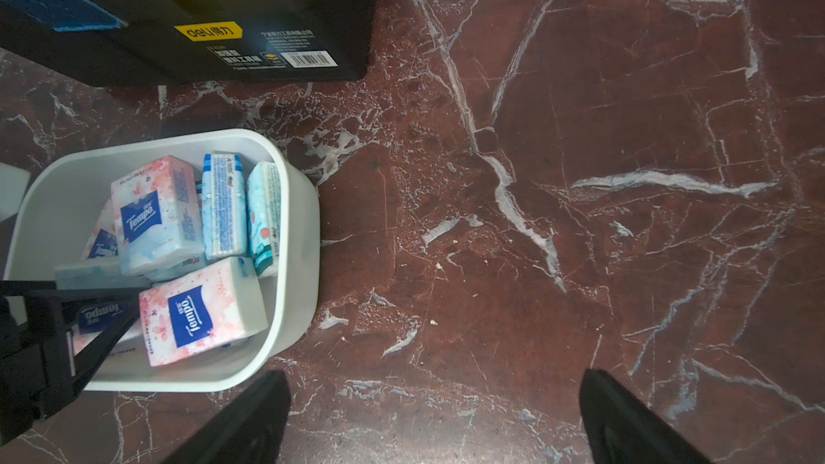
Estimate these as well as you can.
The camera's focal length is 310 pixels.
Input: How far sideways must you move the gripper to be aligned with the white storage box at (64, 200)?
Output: left by 32.6 centimetres
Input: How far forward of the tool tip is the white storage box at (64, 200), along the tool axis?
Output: 18.1 centimetres
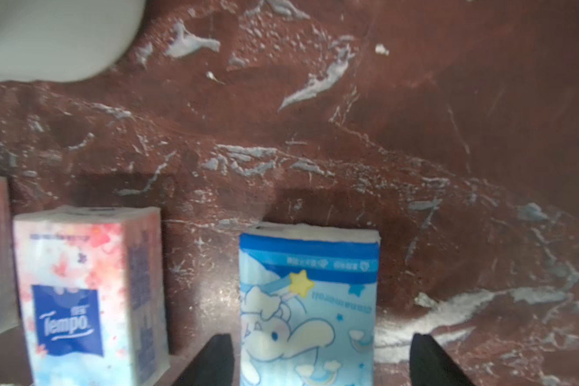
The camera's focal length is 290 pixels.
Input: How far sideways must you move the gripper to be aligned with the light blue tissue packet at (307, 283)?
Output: left by 0.5 centimetres
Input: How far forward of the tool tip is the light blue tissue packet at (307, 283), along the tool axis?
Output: 1.7 centimetres
